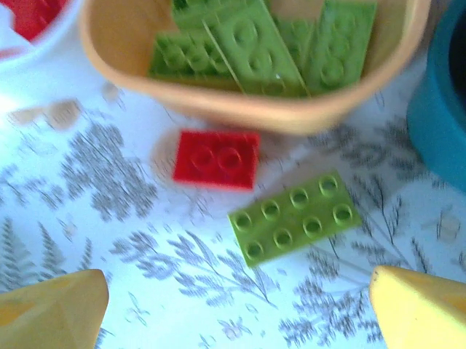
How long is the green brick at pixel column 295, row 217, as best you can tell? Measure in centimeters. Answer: I'd guess 6.3 centimeters.
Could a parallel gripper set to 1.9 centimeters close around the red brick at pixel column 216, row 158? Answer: no
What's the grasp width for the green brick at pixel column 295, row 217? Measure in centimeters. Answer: Approximately 3.1 centimeters.
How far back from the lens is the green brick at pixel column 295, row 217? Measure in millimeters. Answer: Close to 148 millimeters.
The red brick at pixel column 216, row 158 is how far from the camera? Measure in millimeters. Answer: About 162 millimeters from the camera.
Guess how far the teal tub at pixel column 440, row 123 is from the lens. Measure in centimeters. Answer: The depth is 10.9 centimeters.
